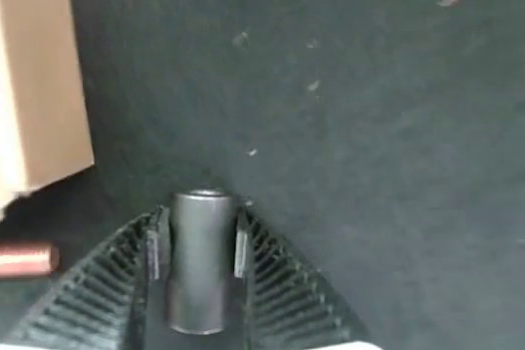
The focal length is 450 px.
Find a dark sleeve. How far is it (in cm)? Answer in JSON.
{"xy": [197, 258], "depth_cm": 12.4}
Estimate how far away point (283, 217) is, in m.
0.13
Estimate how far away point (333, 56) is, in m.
0.12
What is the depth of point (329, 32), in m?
0.12
